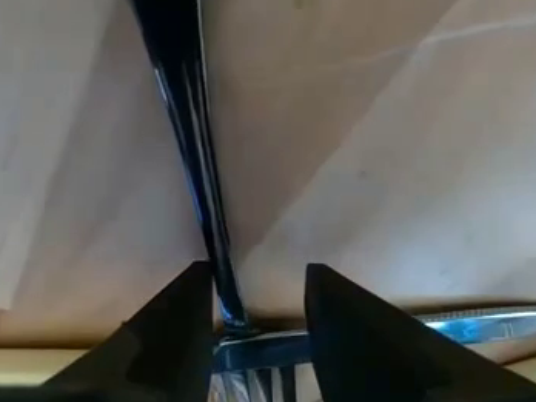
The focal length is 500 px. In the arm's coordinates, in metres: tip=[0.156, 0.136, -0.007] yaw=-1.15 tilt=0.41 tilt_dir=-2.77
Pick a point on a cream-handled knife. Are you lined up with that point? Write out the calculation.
Cream-handled knife: pixel (495, 328)
Where the gripper would land: (262, 275)
Error right in the image ≈ 0.061 m
Error up in the image ≈ -0.023 m
Image right, in the arm's axes = (cos(yaw), sin(yaw)) = (cos(-1.15), sin(-1.15)) = (0.408, -0.913)
Image up, in the arm's axes = (-sin(yaw), cos(yaw)) = (0.913, 0.408)
Move = error right × image right + error up × image up = 0.061 × (0.408, -0.913) + (-0.023) × (0.913, 0.408) = (0.004, -0.065) m
Target = tip + move = (0.156, 0.136) + (0.004, -0.065) = (0.160, 0.071) m
Distance to move = √(0.004² + (-0.065)²) = 0.065 m
Lined up (within 0.02 m)? 0.065 ≥ 0.02, so no
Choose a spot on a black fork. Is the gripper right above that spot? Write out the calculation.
Black fork: pixel (185, 125)
Where the gripper would land: (262, 275)
Error right in the image ≈ -0.016 m
Error up in the image ≈ 0.041 m
Image right, in the arm's axes = (cos(yaw), sin(yaw)) = (cos(-1.15), sin(-1.15)) = (0.408, -0.913)
Image up, in the arm's axes = (-sin(yaw), cos(yaw)) = (0.913, 0.408)
Move = error right × image right + error up × image up = -0.016 × (0.408, -0.913) + 0.041 × (0.913, 0.408) = (0.031, 0.031) m
Target = tip + move = (0.156, 0.136) + (0.031, 0.031) = (0.187, 0.167) m
Distance to move = √(0.031² + 0.031²) = 0.044 m
Lined up (within 0.02 m)? 0.044 ≥ 0.02, so no
